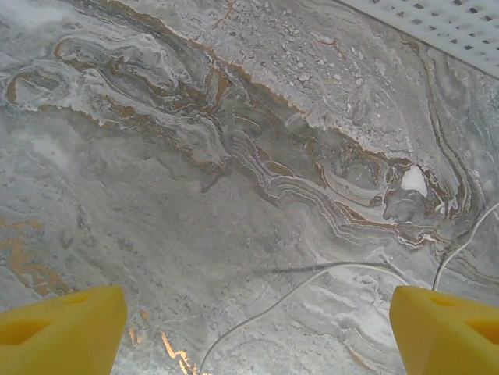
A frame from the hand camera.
how should the end effector move to reach the white basket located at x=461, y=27, relative to itself
Answer: right: 115 millimetres, then up: 80 millimetres, then forward: 126 millimetres
